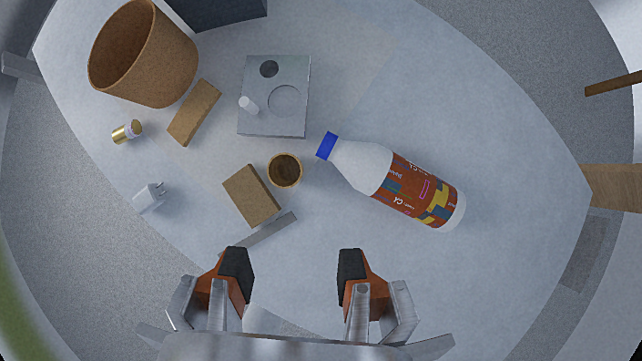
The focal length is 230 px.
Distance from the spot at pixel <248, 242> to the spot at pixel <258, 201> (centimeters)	6.1 cm
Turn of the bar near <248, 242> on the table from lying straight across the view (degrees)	32°
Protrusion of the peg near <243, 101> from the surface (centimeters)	3.9 cm
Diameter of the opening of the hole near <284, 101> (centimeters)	3.9 cm
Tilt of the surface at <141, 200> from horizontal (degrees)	1°
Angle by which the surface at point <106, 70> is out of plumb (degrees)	0°
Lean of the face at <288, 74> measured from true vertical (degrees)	90°
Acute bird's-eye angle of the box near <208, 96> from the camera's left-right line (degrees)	53°
